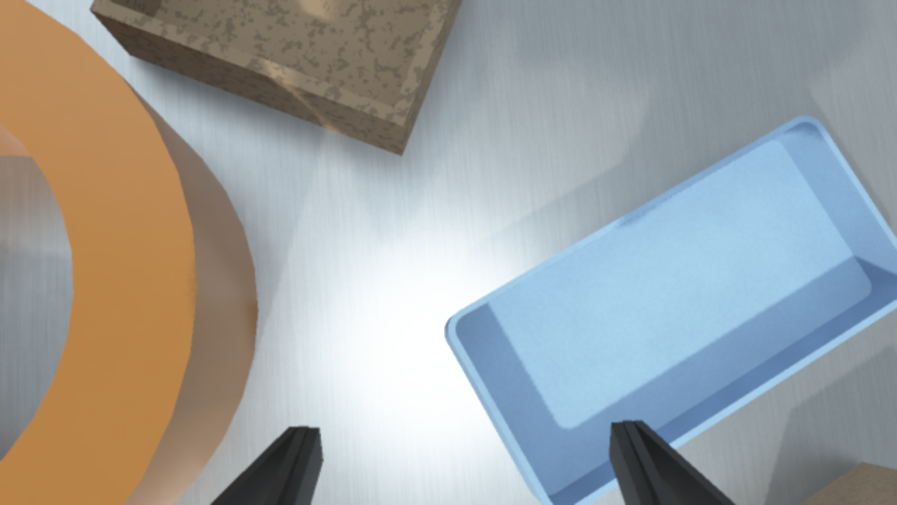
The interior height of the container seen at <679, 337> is 0.014 m.
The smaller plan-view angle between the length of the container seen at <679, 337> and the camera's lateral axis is 30°.
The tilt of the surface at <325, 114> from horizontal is 90°.
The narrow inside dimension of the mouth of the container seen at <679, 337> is 0.045 m.
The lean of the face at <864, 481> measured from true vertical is 0°.
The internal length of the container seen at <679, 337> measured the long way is 0.097 m.
